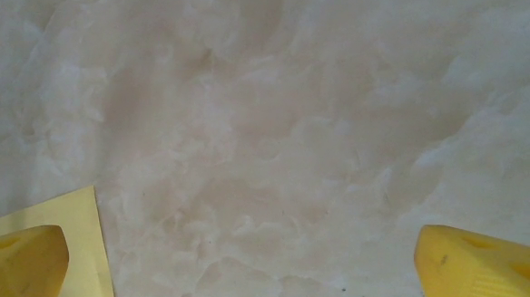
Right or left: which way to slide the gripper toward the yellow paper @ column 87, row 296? left
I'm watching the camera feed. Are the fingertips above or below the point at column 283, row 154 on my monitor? below
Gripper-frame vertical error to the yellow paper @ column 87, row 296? down by 12.8 cm
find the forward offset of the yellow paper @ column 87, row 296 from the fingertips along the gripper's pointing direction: 7.9 cm
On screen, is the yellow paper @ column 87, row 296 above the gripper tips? no
